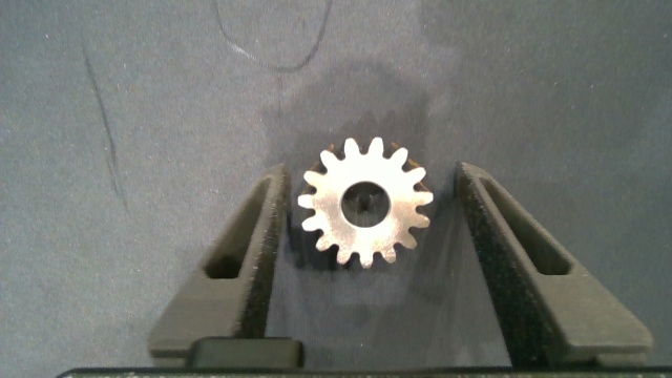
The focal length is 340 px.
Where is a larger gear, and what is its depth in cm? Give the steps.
Position in the image: (364, 173)
Edge pixels: (350, 138), (377, 251)
Size in pixels = √((377 − 350)² + (251 − 138)²) = 116 px
True size ≈ 3.5 cm
Depth = focal length × true size ÷ size in pixels = 340 × 3.5 ÷ 116 = 10.3 cm
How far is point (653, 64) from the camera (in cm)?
11.8
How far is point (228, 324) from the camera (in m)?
0.066
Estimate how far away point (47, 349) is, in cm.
15.1
